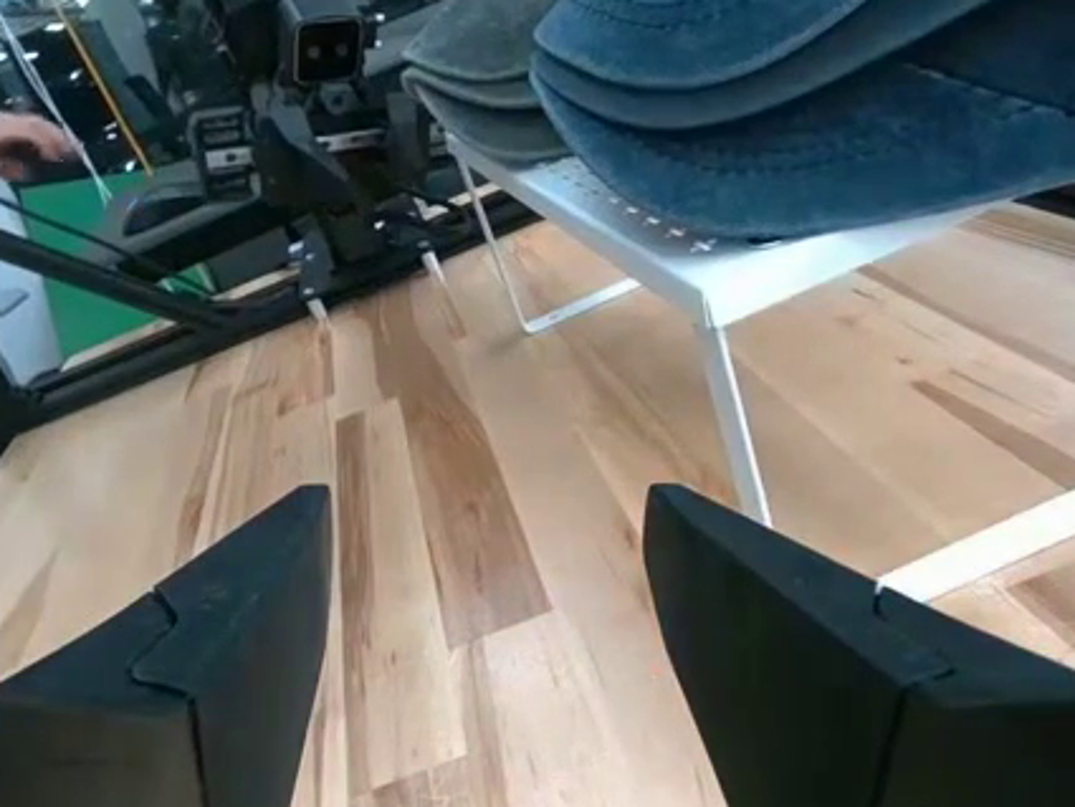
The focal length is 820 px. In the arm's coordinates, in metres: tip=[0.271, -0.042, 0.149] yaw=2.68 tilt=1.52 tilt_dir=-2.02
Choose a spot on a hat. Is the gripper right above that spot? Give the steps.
Hat: pixel (1056, 87)
Going straight down, the gripper lands: below the image
Offset right in the image ≈ 0.141 m
Offset up in the image ≈ 0.100 m
Image right, in the arm's axes = (cos(yaw), sin(yaw)) = (cos(2.68), sin(2.68)) = (-0.895, 0.445)
Image up, in the arm's axes = (-sin(yaw), cos(yaw)) = (-0.445, -0.895)
Move = offset right × image right + offset up × image up = 0.141 × (-0.895, 0.445) + 0.100 × (-0.445, -0.895) = (-0.171, -0.027) m
New position = tip + move = (0.271, -0.042) + (-0.171, -0.027) = (0.100, -0.069) m
Distance to move = √((-0.171)² + (-0.027)²) = 0.173 m
Lined up (within 0.02 m)? 0.173 ≥ 0.02, so no
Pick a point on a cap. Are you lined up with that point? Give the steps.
Cap: pixel (471, 46)
Going straight down, the gripper lands: below the image
Offset right in the image ≈ 0.029 m
Offset up in the image ≈ 0.299 m
Image right, in the arm's axes = (cos(yaw), sin(yaw)) = (cos(2.68), sin(2.68)) = (-0.895, 0.445)
Image up, in the arm's axes = (-sin(yaw), cos(yaw)) = (-0.445, -0.895)
Move = offset right × image right + offset up × image up = 0.029 × (-0.895, 0.445) + 0.299 × (-0.445, -0.895) = (-0.159, -0.255) m
New position = tip + move = (0.271, -0.042) + (-0.159, -0.255) = (0.112, -0.297) m
Distance to move = √((-0.159)² + (-0.255)²) = 0.301 m
Lined up (within 0.02 m)? 0.301 ≥ 0.02, so no
